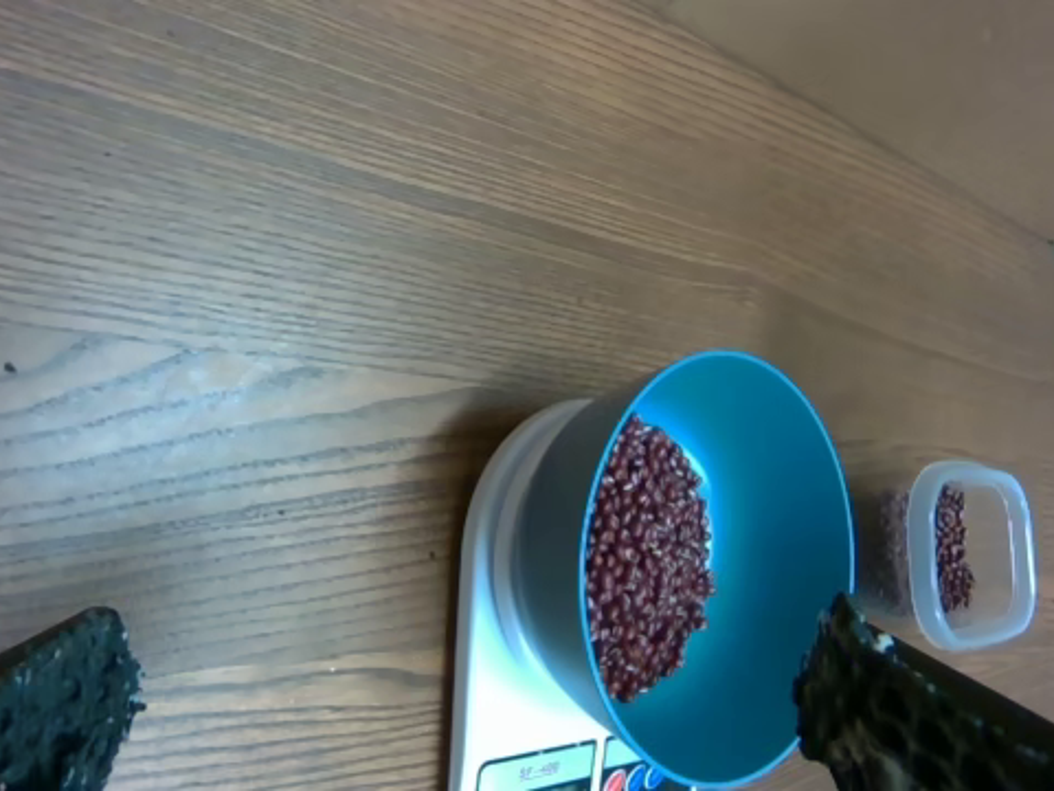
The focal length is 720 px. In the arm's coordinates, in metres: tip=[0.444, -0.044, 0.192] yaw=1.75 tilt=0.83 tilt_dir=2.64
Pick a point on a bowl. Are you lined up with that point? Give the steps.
Bowl: pixel (778, 504)
Going straight down, the gripper lands at: (166, 554)
Error right in the picture ≈ 0.261 m
Error up in the picture ≈ 0.022 m
Picture right, in the arm's axes = (cos(yaw), sin(yaw)) = (cos(1.75), sin(1.75)) = (-0.178, 0.984)
Picture up, in the arm's axes = (-sin(yaw), cos(yaw)) = (-0.984, -0.178)
Move = error right × picture right + error up × picture up = 0.261 × (-0.178, 0.984) + 0.022 × (-0.984, -0.178) = (-0.068, 0.253) m
Target = tip + move = (0.444, -0.044) + (-0.068, 0.253) = (0.376, 0.209) m
Distance to move = √((-0.068)² + 0.253²) = 0.262 m
Lined up (within 0.02 m)? 0.262 ≥ 0.02, so no
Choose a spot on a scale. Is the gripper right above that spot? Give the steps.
Scale: pixel (503, 594)
Going straight down, the gripper lands at: (166, 554)
Error right in the picture ≈ 0.125 m
Error up in the picture ≈ -0.017 m
Picture right, in the arm's axes = (cos(yaw), sin(yaw)) = (cos(1.75), sin(1.75)) = (-0.178, 0.984)
Picture up, in the arm's axes = (-sin(yaw), cos(yaw)) = (-0.984, -0.178)
Move = error right × picture right + error up × picture up = 0.125 × (-0.178, 0.984) + (-0.017) × (-0.984, -0.178) = (-0.006, 0.126) m
Target = tip + move = (0.444, -0.044) + (-0.006, 0.126) = (0.438, 0.082) m
Distance to move = √((-0.006)² + 0.126²) = 0.126 m
Lined up (within 0.02 m)? 0.126 ≥ 0.02, so no
